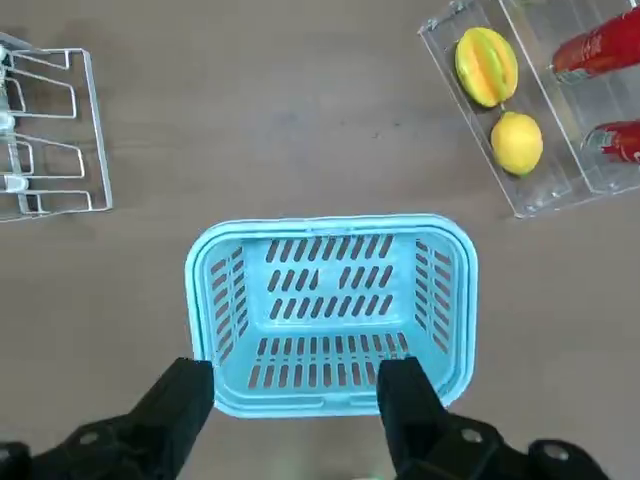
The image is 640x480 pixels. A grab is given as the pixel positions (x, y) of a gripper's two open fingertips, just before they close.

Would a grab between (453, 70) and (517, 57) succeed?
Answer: Yes

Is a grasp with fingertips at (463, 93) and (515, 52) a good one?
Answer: Yes

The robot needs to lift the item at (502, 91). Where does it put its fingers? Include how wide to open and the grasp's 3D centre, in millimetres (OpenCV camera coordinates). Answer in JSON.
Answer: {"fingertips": [[456, 85], [516, 47]], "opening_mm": 90, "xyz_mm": [218, -238, 514]}

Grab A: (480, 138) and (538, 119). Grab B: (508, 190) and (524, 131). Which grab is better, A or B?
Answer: A

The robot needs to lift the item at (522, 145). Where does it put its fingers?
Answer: [[512, 177], [521, 112]]

